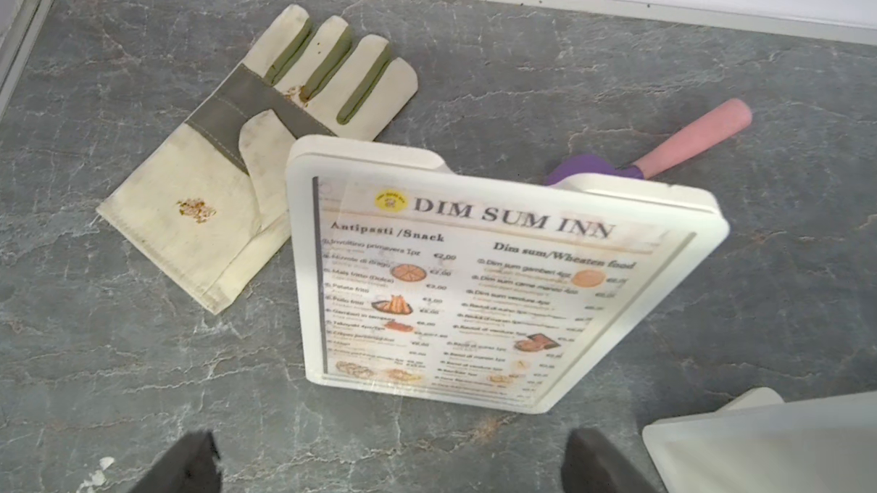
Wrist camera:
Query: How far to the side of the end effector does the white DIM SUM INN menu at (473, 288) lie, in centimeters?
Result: 4.4 centimeters to the right
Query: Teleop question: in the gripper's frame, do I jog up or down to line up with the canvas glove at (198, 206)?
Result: down
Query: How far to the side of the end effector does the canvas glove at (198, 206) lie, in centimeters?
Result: 14.5 centimeters to the left
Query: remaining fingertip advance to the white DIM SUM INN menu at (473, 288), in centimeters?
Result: 12.5 centimeters
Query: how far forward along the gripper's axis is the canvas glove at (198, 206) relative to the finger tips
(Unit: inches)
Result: 10.9 inches
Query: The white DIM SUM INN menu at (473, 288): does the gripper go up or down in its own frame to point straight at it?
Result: down
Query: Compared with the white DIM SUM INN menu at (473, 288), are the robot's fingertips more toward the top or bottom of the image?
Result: bottom
